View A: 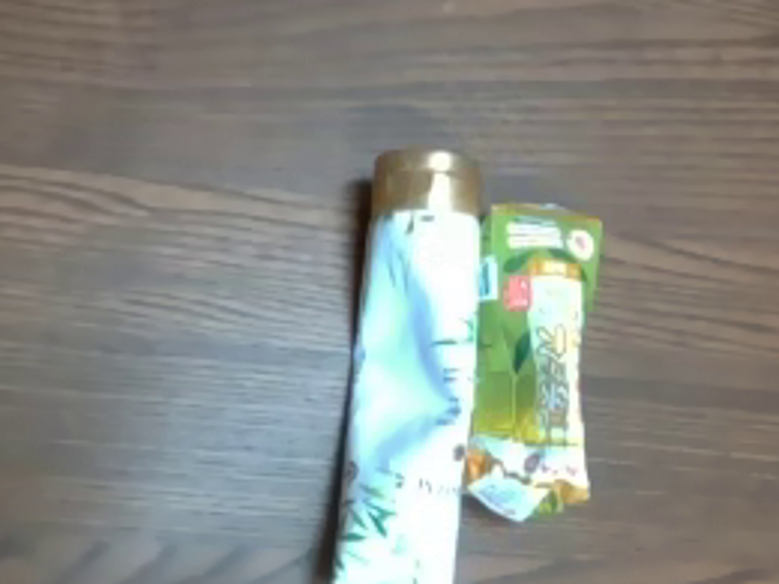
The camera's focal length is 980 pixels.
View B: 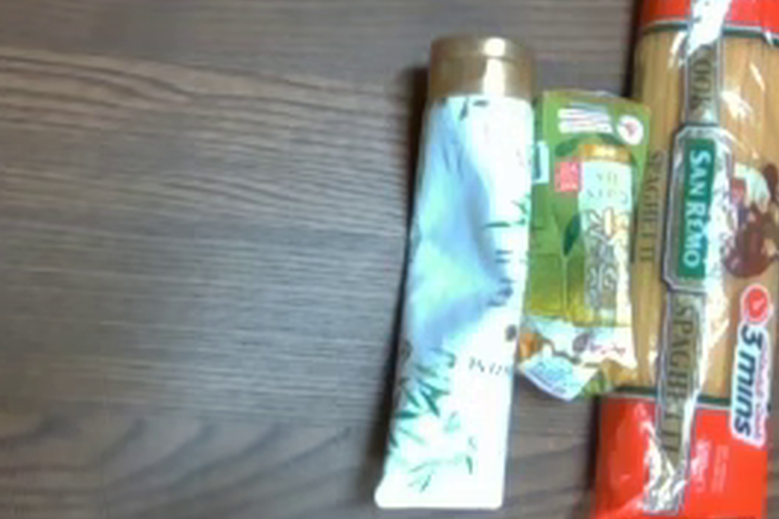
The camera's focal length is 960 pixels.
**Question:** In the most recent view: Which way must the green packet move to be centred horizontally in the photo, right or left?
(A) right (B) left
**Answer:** B

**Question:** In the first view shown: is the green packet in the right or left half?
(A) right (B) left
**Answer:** A

